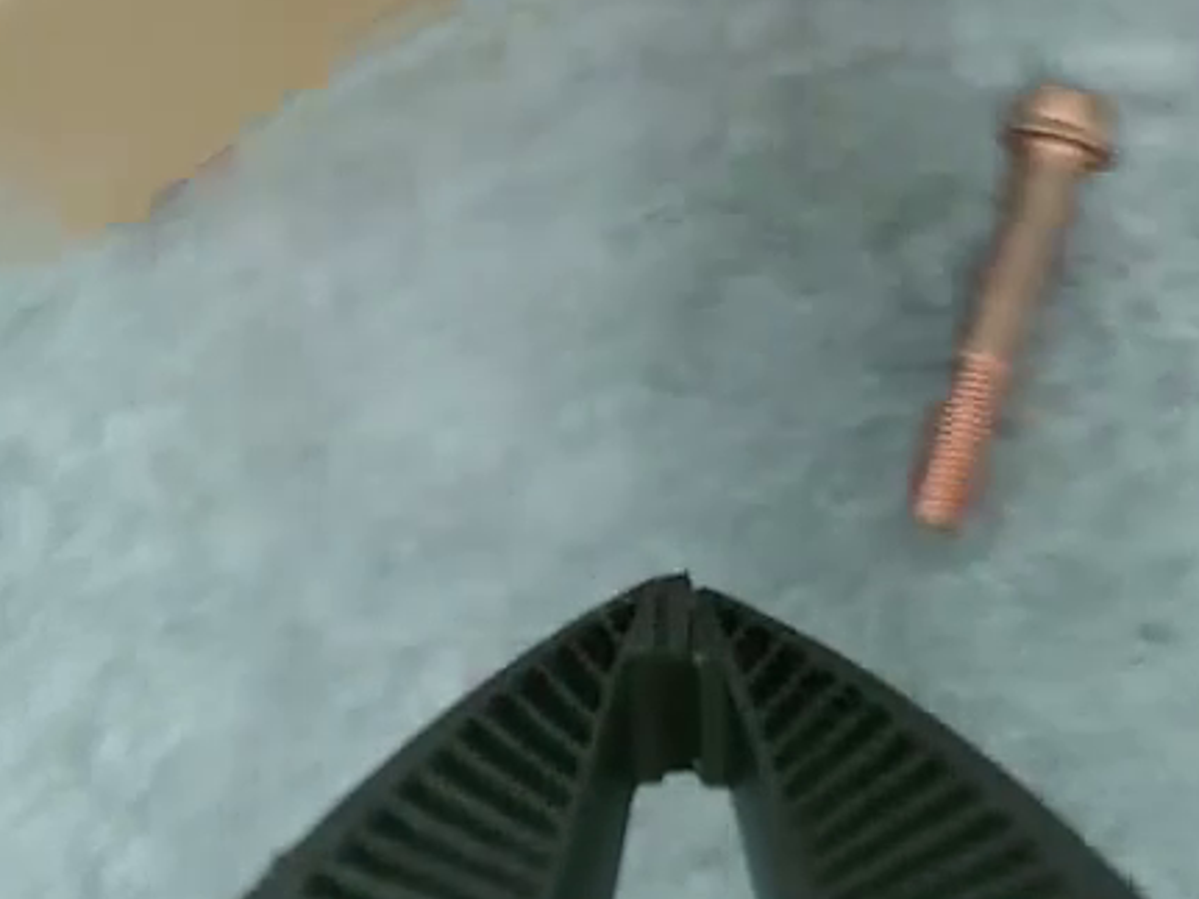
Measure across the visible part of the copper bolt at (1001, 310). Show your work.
True size ≈ 7.5 cm
Edge pixels: (931, 523), (1075, 90)
Size in the image = sqrt((1075 - 931)^2 + (523 - 90)^2) = 456 px
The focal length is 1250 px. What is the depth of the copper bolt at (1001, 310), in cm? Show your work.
Depth = focal length * true size / size in the image = 1250 * 7.5 / 456 = 20.6 cm
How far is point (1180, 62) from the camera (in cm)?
22.2
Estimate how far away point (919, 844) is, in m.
0.092
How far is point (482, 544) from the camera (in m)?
0.217
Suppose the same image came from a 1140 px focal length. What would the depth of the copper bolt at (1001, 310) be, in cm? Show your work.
Depth = focal length * true size / size in the image = 1140 * 7.5 / 456 = 18.8 cm
